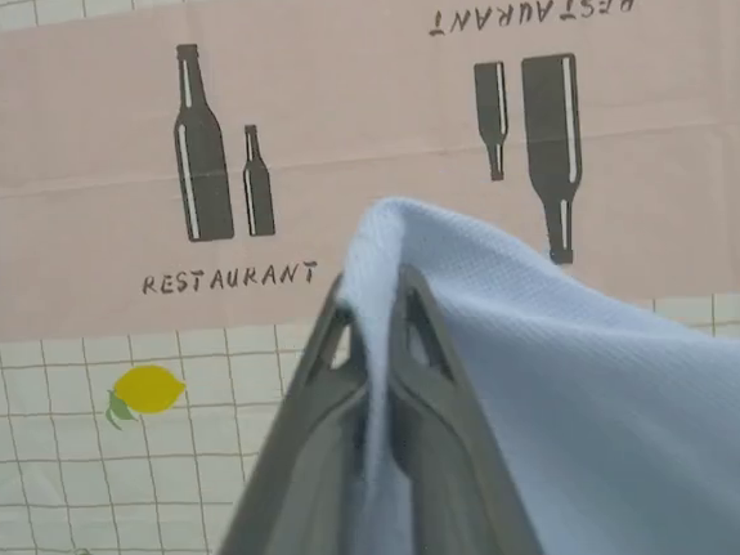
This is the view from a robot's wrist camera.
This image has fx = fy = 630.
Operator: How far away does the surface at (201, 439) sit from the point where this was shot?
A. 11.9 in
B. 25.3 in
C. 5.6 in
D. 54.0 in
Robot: B
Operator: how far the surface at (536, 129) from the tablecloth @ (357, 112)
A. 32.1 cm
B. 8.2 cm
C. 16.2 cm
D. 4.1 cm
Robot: C
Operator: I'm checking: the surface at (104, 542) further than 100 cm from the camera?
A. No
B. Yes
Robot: A
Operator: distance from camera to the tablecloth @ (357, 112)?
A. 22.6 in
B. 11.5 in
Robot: A
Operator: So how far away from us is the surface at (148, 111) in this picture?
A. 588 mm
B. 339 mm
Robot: A
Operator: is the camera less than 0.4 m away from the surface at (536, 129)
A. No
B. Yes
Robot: A
